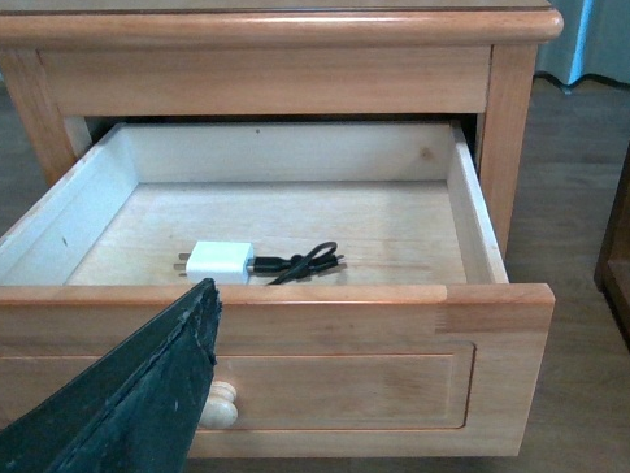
My camera shows the knob at 218,409; should I move up or down in this frame to point straight at it?
[1] up [2] down
2
Along the approach axis only, how far from the fingertips to the knob at 218,409?
[1] 15.1 centimetres [2] 10.3 centimetres [3] 7.0 centimetres [4] 4.8 centimetres
2
Which way is the knob at 218,409 from the fingertips, left or right, and how far?
[1] right: 9.6 centimetres [2] left: 9.6 centimetres
2
